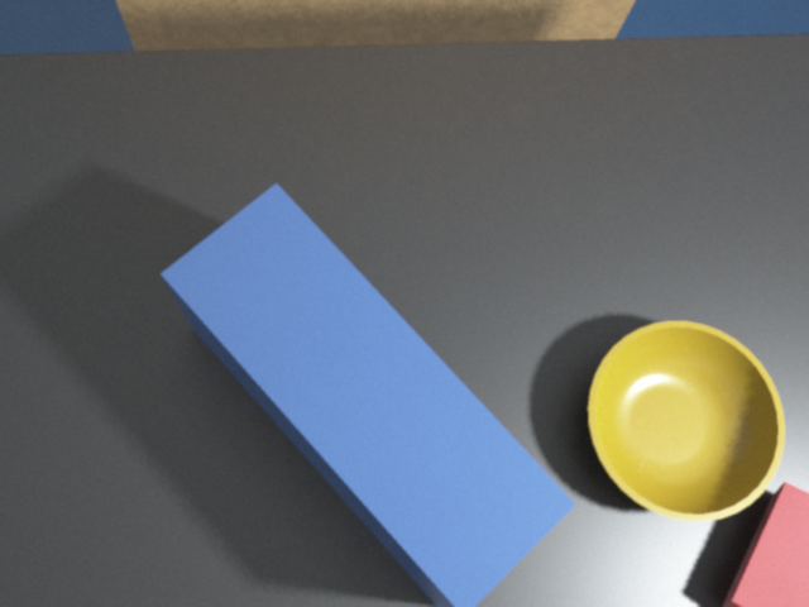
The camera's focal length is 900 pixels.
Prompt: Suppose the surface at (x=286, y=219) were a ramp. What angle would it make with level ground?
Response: About 0°.

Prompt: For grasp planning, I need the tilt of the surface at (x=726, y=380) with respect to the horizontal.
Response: About 51°.

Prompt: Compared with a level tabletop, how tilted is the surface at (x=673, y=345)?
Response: About 56°.

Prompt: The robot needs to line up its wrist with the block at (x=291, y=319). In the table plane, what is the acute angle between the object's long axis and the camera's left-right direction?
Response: About 47°.

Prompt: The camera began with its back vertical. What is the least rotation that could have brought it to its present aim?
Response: About 73°.

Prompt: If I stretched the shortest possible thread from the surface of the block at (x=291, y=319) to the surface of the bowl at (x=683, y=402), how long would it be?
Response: About 0.036 metres.

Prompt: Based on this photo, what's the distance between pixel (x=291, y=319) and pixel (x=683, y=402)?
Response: About 0.209 metres.

